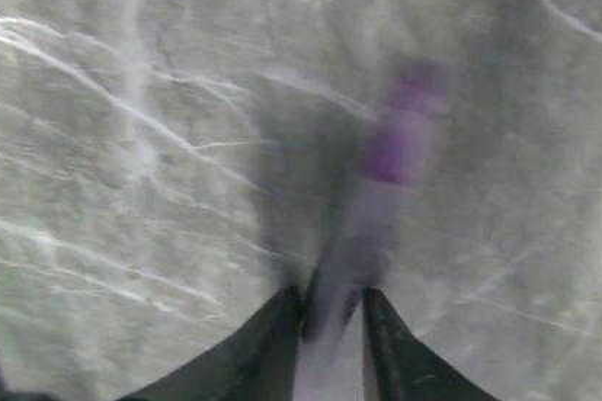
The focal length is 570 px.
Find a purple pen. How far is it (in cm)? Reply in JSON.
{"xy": [397, 154], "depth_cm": 12.8}
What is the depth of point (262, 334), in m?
0.125
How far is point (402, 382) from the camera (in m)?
0.089
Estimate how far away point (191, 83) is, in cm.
11.8
